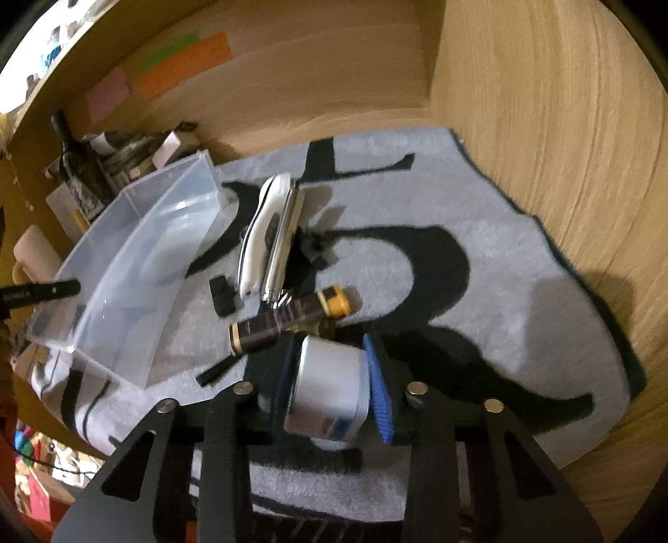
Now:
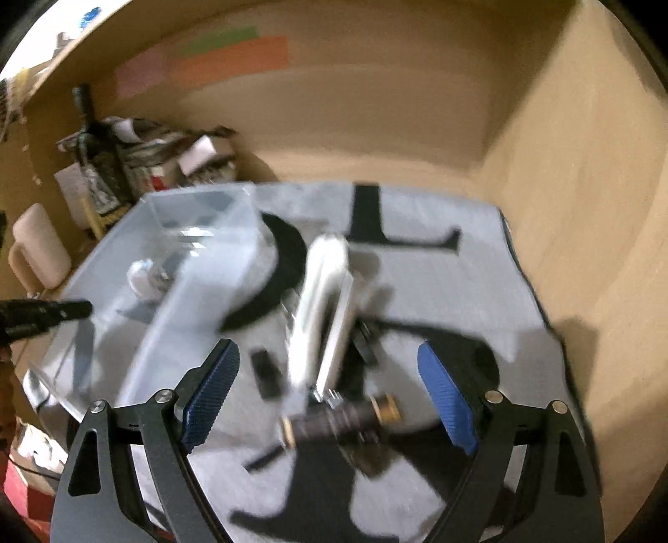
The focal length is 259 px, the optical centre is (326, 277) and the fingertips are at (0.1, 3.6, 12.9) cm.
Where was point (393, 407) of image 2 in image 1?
[342, 297]
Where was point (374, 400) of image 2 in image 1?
[321, 293]
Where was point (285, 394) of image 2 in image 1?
[240, 309]
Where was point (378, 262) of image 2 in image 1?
[331, 191]
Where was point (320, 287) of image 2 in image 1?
[264, 208]
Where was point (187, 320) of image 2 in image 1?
[158, 273]
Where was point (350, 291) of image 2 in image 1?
[292, 205]
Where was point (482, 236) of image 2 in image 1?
[436, 153]
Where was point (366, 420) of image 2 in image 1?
[311, 311]
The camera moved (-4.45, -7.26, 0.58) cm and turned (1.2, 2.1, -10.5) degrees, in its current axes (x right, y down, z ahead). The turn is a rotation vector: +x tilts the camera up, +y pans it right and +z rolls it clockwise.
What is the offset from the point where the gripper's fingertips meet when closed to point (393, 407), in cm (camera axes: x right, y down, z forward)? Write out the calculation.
Same point in image 1: (342, 297)
Lens distortion: too large to triangulate
Estimated depth ≈ 15.4 cm
Right of the camera ≈ 4.5 cm
Down from the camera ≈ 8.8 cm
Offset = (right, down, depth) - fingertips = (4.5, 8.8, 15.4) - (0.1, 3.6, 12.9) = (4.4, 5.2, 2.5) cm
Is that point where the fingertips would close? no
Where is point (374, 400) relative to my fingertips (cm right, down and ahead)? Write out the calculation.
Same point in image 1: (321, 293)
Lens distortion: too large to triangulate
Estimated depth ≈ 15.9 cm
Right of the camera ≈ 3.2 cm
Down from the camera ≈ 8.4 cm
Offset = (right, down, depth) - fingertips = (3.2, 8.4, 15.9) - (0.1, 3.6, 12.9) = (3.1, 4.8, 3.0) cm
Is that point where the fingertips would close? no
